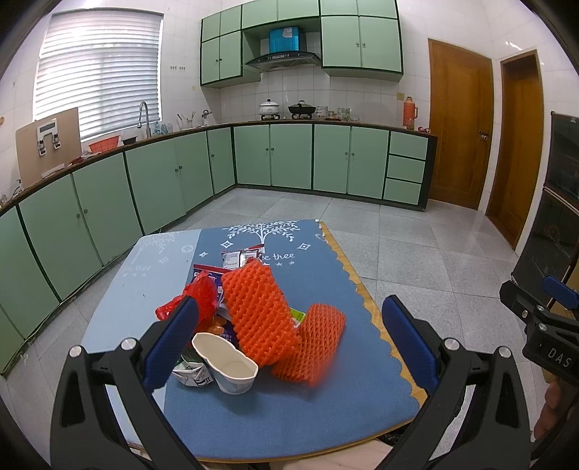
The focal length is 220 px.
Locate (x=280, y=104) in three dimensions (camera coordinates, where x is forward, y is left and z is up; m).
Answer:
(2.445, 0.127, 1.671)

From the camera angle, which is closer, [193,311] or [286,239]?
[193,311]

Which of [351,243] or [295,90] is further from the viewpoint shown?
[295,90]

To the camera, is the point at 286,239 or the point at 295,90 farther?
the point at 295,90

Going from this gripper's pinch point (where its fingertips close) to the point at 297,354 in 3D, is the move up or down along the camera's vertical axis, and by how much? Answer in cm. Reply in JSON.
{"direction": "down", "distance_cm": 11.5}

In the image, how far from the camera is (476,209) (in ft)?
7.002

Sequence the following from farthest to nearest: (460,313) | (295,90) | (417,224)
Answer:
(295,90) > (417,224) > (460,313)

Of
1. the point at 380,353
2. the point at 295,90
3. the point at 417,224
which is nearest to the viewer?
the point at 380,353

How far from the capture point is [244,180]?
8.359 ft

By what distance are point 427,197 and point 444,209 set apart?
1.448ft

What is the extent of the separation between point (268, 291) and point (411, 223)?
6.118 ft

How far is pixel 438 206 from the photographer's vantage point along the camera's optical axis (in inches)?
83.38

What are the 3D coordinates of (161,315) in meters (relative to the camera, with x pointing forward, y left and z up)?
(0.248, 0.172, -0.105)

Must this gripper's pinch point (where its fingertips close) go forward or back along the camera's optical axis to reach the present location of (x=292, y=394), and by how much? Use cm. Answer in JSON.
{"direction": "forward", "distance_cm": 10.0}

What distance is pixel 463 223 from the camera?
5.854 ft

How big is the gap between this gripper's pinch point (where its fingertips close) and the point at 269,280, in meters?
0.133

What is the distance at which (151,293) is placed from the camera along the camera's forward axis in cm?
37.7

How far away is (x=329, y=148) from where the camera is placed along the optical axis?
2.014 metres

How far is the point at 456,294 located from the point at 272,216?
59.78 inches

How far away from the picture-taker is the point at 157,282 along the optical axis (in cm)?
40.8

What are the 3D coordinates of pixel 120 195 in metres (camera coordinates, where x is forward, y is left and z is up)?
(1.198, 1.189, 0.294)

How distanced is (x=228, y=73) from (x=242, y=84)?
465 millimetres

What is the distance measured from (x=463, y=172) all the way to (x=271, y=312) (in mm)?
2900

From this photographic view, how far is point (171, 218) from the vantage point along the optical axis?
5.624 ft

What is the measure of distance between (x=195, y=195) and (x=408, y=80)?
103.34 inches

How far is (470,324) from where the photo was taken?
801mm

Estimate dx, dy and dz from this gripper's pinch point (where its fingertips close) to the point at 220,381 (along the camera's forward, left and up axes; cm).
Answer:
(7.9, 8.1, -13.2)
